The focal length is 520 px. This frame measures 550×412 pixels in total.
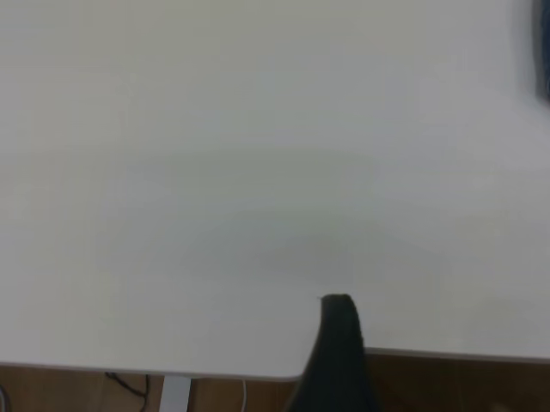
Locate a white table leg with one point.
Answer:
(175, 394)

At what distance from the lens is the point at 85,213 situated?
0.445 meters

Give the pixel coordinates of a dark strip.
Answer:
(544, 51)

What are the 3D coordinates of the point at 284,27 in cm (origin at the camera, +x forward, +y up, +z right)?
(51.6, 18.1, 0.3)

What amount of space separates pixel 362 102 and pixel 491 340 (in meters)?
0.227

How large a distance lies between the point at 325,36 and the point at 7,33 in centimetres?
32.1

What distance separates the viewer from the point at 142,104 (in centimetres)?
49.3

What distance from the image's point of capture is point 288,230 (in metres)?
0.428

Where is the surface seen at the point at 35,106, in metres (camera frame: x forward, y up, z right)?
(0.499, 0.100, -0.230)

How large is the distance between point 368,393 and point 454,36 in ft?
1.502

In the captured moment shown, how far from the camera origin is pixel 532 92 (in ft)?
1.517

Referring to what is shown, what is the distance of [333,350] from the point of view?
3.89 inches

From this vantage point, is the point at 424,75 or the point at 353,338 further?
the point at 424,75

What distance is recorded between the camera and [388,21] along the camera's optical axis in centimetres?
49.6

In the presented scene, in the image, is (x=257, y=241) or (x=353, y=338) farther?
(x=257, y=241)

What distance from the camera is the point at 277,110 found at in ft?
1.577

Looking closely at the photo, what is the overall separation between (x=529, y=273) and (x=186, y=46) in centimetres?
36.6

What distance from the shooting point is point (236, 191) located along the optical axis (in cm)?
44.8
